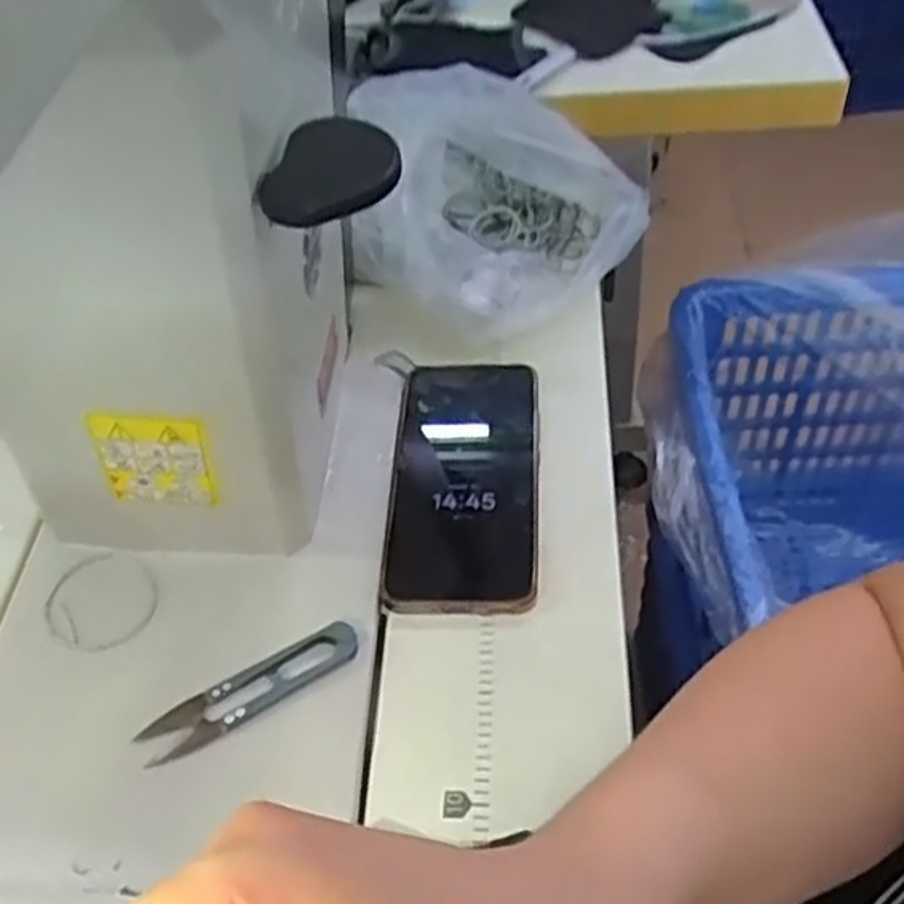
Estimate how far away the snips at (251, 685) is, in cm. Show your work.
Edges: (136, 742), (354, 628)
True size ≈ 11.1 cm
Size in the image = sqrt((354 - 136)^2 + (742 - 628)^2) = 246 px
Focal length ≈ 910 px
Depth = focal length * true size / size in the image = 910 * 11.1 / 246 = 41.1 cm
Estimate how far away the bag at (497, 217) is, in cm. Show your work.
Edges: (351, 221), (649, 221)
True size ≈ 18.8 cm
Size in the image = 649 - 351 = 298 px
Depth = focal length * true size / size in the image = 910 * 18.8 / 298 = 57.4 cm
